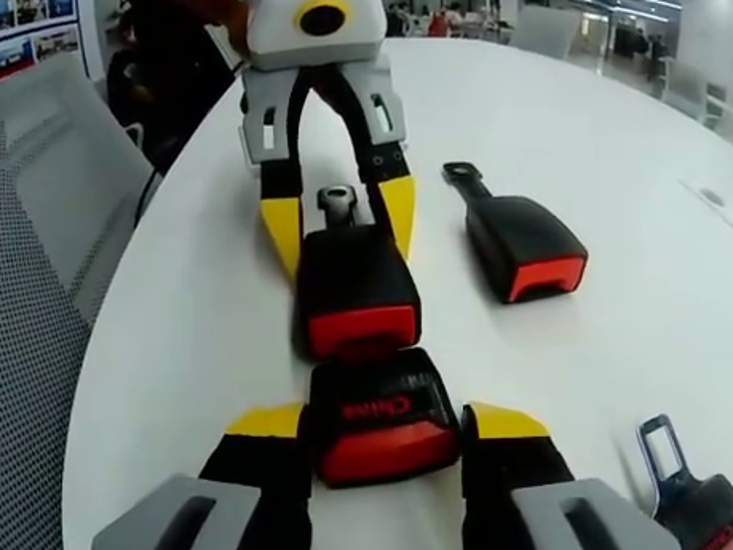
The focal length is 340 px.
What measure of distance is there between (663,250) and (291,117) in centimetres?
31.2

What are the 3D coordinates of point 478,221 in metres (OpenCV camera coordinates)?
(0.069, -0.033, 0.199)

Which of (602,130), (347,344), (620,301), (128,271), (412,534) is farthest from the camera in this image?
(602,130)

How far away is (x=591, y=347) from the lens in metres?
0.15

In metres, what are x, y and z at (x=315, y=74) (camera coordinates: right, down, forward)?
(-0.030, -0.116, 0.170)

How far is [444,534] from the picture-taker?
0.323 ft

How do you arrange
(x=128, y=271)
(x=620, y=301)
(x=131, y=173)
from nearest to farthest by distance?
(x=620, y=301)
(x=128, y=271)
(x=131, y=173)

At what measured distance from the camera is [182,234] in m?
0.25

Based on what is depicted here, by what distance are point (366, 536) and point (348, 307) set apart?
95 millimetres

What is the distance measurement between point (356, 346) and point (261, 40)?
0.15 meters

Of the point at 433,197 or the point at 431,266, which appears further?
the point at 433,197

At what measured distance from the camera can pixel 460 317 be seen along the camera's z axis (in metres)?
0.18

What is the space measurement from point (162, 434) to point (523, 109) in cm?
60.6

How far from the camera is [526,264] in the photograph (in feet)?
0.52

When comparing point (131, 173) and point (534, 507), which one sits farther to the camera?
point (131, 173)

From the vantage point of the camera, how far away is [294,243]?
0.18 meters

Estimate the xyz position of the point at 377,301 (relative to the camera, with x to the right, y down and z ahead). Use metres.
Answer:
(0.005, 0.011, 0.143)

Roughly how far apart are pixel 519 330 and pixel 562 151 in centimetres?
31.0

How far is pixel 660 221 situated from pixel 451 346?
0.28 meters

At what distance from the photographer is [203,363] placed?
16.3 cm

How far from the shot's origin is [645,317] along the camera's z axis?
164mm

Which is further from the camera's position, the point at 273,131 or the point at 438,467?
the point at 273,131

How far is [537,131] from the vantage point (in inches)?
15.74
